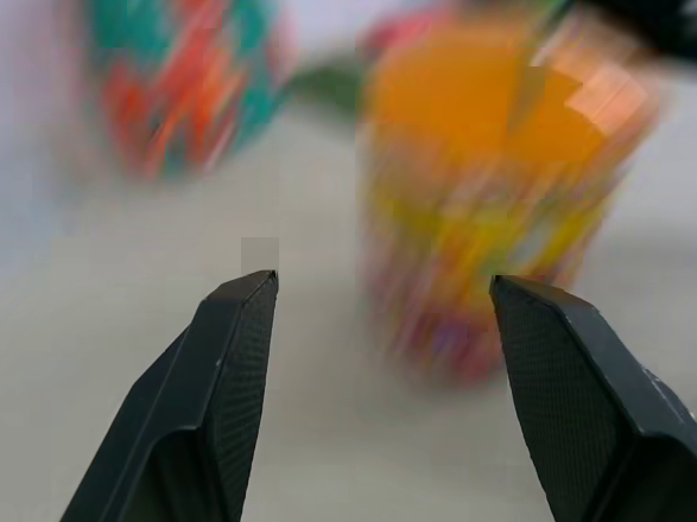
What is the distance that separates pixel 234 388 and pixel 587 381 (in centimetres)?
5.0

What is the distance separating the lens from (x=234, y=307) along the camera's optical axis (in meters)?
0.075

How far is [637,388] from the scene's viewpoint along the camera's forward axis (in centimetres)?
6.2

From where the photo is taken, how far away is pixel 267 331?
3.66 inches

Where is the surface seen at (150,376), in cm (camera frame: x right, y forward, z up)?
(-2.8, 6.6, -1.6)

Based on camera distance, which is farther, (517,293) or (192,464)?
(517,293)

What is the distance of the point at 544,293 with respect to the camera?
83 mm

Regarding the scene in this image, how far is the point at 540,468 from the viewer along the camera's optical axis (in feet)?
0.255

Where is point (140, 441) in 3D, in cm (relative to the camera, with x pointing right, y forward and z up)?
(-2.5, 5.7, -2.2)

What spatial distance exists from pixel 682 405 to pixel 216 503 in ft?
0.213

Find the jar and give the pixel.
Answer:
(486, 174)

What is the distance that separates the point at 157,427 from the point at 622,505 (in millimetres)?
61

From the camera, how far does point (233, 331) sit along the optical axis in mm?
71

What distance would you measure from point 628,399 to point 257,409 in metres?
0.056

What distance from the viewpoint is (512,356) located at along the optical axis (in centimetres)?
9.3

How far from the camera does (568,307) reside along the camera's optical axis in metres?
0.075

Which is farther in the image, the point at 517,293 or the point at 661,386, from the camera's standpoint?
the point at 517,293
